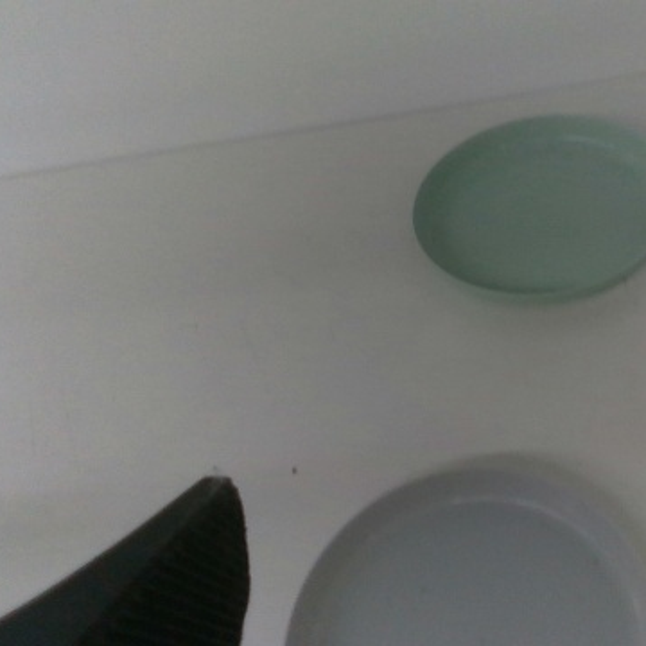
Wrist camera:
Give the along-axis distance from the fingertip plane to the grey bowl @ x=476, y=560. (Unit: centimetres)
25 cm
